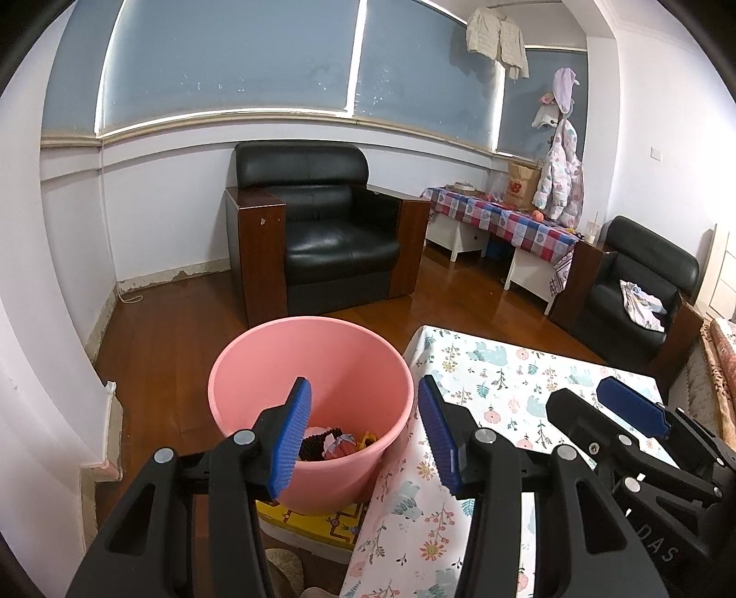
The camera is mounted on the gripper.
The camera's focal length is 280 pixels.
Who is nearer to the camera, the surface at (452, 204) or the yellow box at (317, 522)? -> The yellow box at (317, 522) is closer to the camera.
Who is nearer to the camera, the pink bucket at (257, 368) or the surface at (133, 244)? -> The pink bucket at (257, 368) is closer to the camera.
Who is nearer to the camera, the scraps at (338, 444) or the surface at (411, 465)? -> The surface at (411, 465) is closer to the camera.
Who is nearer to the camera, the surface at (197, 213) or the surface at (485, 265)? -> The surface at (197, 213) is closer to the camera.
Tell me if the surface at (223, 179) is nearer to the camera than 0.7 m. -> No.
Would you say the surface at (541, 188) sits under 3 m away from the camera? -> Yes.
The surface at (411, 465) is how far from the yellow box at (317, 522) in m? -> Approximately 0.23 m.
